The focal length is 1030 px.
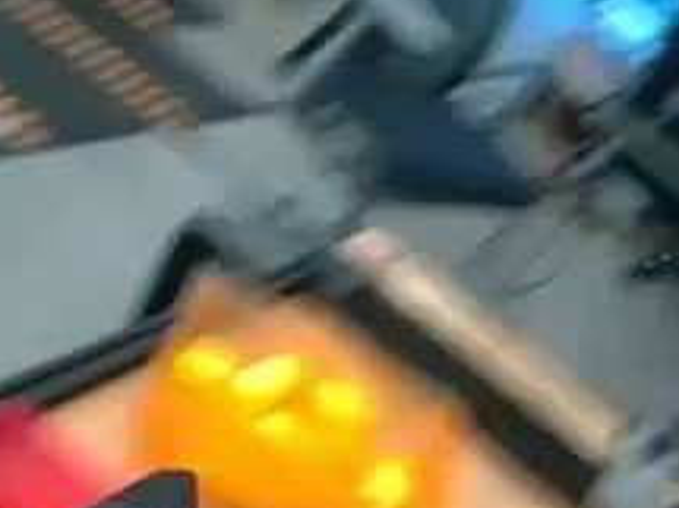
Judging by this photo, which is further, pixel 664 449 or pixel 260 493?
pixel 664 449

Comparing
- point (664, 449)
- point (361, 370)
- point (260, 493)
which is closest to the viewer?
point (260, 493)

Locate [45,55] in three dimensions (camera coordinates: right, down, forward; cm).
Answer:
(-80.5, -54.1, 291.9)

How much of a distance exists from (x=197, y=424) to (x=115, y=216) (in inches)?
75.55

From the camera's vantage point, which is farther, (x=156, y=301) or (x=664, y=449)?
(x=664, y=449)

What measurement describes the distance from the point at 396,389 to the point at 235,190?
7.220 feet

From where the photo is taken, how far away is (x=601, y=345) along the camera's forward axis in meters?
3.173

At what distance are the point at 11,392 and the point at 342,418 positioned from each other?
7.55 inches

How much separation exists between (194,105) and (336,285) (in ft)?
7.840

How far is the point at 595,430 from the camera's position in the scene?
874 millimetres

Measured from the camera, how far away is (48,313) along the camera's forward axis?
201.3 cm

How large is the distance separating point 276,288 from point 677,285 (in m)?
3.461

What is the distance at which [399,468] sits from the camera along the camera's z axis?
62.9 centimetres

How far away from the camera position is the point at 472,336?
0.902m

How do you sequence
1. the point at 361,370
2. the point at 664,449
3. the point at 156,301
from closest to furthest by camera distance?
the point at 361,370 < the point at 156,301 < the point at 664,449

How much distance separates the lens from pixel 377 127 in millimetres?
2195

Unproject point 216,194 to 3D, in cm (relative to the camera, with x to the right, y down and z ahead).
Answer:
(-32.2, -15.3, 276.1)

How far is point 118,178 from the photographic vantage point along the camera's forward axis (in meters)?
2.570

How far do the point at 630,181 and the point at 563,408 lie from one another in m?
0.477

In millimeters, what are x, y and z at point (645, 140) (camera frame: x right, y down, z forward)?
(379, -138, 1265)

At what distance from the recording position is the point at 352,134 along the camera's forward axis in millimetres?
2214

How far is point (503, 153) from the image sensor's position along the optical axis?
8.121 feet

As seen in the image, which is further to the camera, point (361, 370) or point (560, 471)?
point (560, 471)
